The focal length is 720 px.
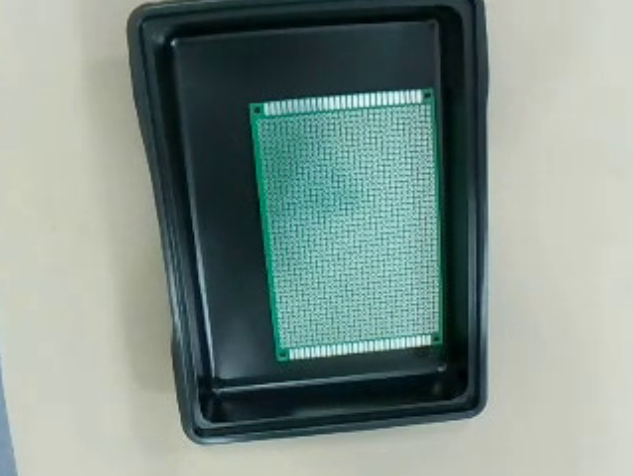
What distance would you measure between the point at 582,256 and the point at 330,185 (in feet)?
0.42

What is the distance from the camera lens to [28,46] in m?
0.29

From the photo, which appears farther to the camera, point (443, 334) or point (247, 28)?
point (443, 334)

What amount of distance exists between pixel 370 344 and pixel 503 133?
4.55 inches

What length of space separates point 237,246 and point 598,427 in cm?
21.8

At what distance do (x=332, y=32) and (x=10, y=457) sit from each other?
1.25 meters

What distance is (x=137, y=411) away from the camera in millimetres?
333

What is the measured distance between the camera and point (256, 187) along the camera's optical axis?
0.31 m

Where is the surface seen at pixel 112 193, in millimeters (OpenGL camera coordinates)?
(-89, 21, -306)

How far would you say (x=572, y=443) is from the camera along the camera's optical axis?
0.36 metres

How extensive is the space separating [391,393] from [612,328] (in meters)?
0.12

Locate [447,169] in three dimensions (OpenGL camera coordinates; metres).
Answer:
(0.057, 0.030, -0.306)

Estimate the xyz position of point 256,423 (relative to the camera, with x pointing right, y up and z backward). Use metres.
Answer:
(-0.026, -0.083, -0.312)

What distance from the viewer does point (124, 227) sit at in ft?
1.02

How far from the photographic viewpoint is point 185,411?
0.993ft

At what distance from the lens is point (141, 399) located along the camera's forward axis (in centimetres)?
33.2

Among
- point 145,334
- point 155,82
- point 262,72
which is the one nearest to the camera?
point 155,82

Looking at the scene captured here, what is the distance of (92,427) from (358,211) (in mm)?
167

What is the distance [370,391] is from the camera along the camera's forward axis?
328 mm

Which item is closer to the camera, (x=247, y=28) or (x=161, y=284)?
(x=247, y=28)

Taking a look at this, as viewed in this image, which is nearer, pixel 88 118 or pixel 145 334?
pixel 88 118

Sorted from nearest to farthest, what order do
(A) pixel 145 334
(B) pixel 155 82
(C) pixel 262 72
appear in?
(B) pixel 155 82 → (C) pixel 262 72 → (A) pixel 145 334

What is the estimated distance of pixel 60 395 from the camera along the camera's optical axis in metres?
0.33
